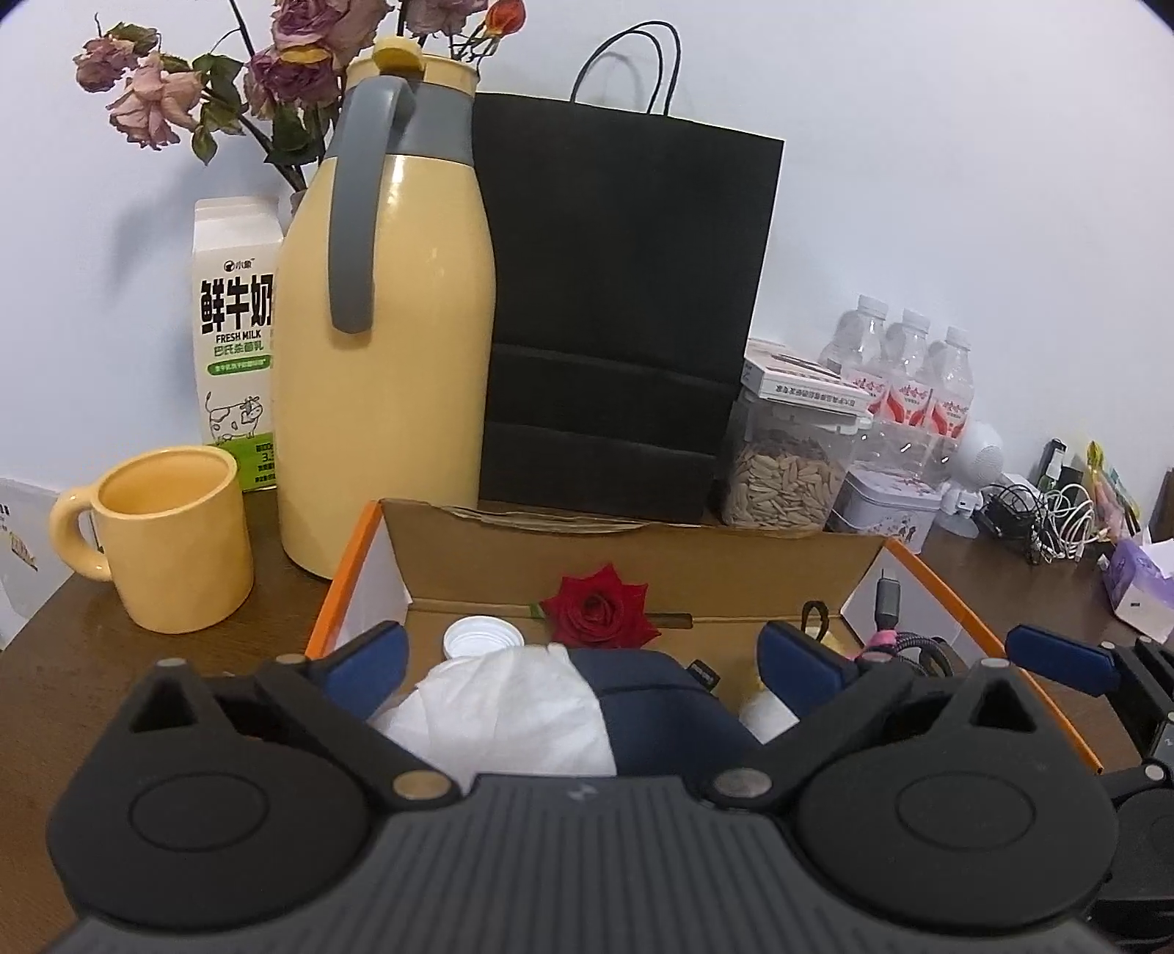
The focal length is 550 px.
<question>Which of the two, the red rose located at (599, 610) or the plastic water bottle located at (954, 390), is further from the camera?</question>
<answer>plastic water bottle</answer>
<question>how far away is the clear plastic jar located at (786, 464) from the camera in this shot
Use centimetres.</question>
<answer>43.6</answer>
